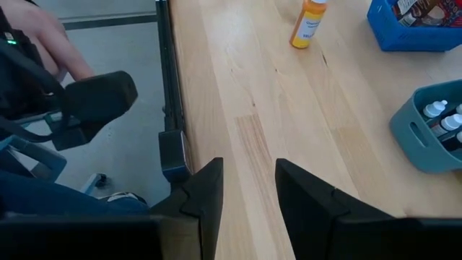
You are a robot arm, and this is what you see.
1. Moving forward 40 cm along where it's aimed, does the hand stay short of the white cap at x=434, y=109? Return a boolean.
False
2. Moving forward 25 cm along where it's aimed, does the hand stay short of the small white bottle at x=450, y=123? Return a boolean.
False
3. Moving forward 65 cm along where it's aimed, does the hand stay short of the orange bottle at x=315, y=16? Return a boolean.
False
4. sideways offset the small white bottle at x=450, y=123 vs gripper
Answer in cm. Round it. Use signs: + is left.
-27
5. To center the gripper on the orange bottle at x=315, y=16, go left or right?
right
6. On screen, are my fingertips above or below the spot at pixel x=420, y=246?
Above
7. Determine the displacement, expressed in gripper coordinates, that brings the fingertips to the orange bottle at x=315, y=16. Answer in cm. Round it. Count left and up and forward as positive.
[-11, 9, 28]
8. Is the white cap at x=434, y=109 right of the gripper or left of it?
right
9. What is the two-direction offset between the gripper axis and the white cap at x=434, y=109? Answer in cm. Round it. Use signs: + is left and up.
[-26, -3]
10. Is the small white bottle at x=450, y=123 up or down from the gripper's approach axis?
down
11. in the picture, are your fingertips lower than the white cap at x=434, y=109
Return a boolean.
True
